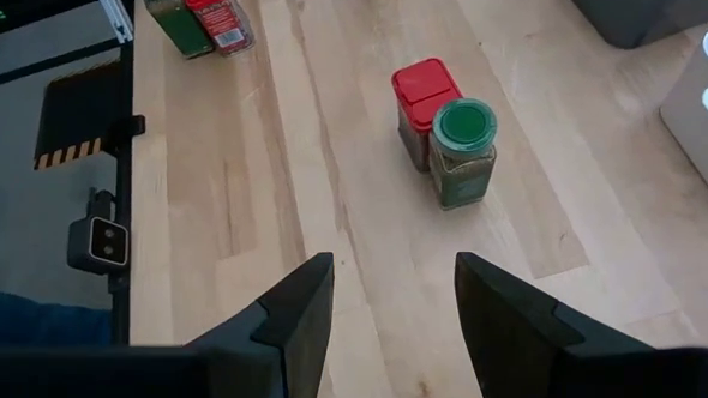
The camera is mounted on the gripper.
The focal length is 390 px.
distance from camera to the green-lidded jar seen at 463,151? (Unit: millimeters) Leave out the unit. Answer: 266
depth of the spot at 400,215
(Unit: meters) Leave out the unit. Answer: 0.368
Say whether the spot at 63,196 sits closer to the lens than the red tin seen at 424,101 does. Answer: no
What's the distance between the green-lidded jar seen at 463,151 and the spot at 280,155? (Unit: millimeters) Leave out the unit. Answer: 218
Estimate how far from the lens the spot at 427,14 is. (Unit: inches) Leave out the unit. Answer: 18.0
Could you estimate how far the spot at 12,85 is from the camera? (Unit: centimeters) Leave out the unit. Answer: 187.7
